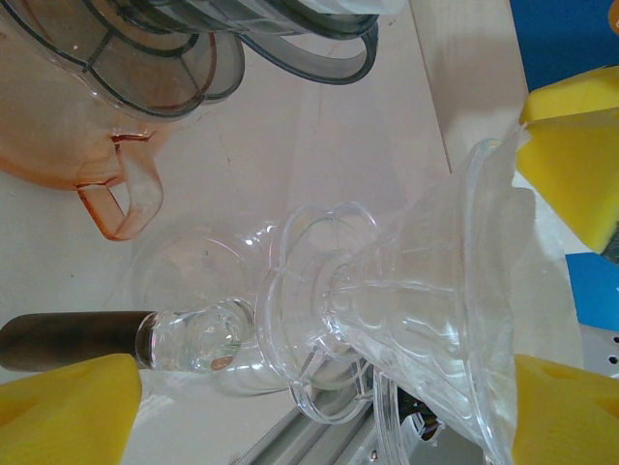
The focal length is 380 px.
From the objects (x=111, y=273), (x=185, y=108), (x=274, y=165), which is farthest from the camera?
(x=274, y=165)

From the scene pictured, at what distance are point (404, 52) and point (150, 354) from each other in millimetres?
552

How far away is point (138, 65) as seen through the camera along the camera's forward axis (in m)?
0.13

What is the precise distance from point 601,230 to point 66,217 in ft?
0.73

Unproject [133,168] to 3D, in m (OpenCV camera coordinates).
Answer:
(-0.070, -0.025, 0.150)

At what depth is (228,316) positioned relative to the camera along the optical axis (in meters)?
0.14

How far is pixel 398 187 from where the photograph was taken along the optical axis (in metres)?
0.48

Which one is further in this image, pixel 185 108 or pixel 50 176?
pixel 50 176

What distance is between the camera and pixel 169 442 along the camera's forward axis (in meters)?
0.22

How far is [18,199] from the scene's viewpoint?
0.18m

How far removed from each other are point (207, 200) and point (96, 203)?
8.8cm

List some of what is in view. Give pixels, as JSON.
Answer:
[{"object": "clear dripper", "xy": [407, 310]}]

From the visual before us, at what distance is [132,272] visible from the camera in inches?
8.40

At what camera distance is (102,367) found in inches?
3.24

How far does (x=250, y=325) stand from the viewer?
145 millimetres

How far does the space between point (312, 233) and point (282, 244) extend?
0.052 feet

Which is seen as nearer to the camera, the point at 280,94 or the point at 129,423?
the point at 129,423

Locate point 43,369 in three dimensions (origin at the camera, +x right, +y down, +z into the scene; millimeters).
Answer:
(-98, 50, 138)
